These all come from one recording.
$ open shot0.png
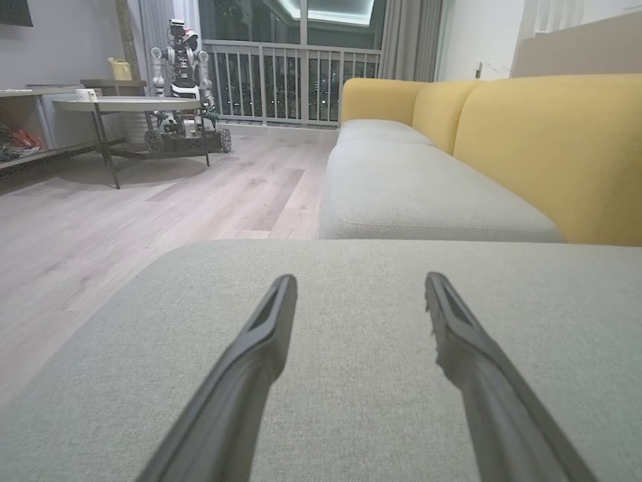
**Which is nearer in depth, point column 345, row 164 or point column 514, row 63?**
point column 345, row 164

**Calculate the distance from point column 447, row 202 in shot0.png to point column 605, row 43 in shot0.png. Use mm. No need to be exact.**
approx. 947 millimetres

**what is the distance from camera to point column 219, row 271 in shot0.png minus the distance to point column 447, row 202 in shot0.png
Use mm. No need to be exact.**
approx. -314 millimetres

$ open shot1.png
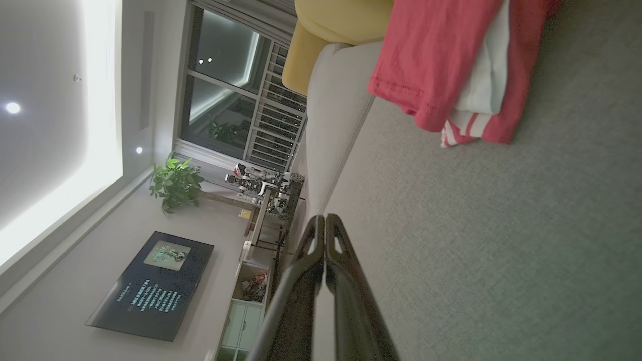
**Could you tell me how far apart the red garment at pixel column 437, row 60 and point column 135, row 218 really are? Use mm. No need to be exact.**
approx. 3750 millimetres

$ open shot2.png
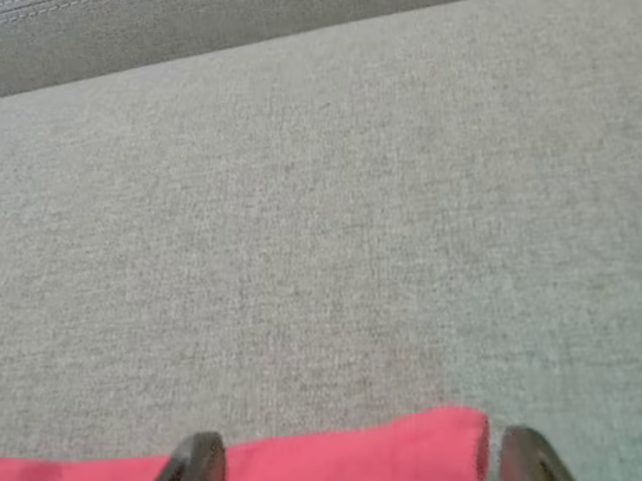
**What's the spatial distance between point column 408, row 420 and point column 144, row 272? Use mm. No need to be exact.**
approx. 94 millimetres

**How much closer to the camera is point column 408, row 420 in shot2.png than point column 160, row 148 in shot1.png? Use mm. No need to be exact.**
3760 millimetres

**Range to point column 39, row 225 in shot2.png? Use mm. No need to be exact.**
approx. 228 millimetres

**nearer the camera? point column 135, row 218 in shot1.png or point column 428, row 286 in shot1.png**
point column 428, row 286 in shot1.png

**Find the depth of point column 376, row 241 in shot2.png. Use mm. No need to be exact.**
approx. 186 millimetres

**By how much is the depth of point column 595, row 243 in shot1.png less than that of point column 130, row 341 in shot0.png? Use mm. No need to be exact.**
212 millimetres

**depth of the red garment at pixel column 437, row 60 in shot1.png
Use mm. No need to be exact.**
approx. 170 millimetres

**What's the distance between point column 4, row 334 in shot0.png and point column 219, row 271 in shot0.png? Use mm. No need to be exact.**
approx. 835 millimetres

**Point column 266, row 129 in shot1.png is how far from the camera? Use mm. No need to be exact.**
approx. 4162 millimetres

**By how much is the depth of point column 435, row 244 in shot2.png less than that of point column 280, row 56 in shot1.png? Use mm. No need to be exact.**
3380 millimetres

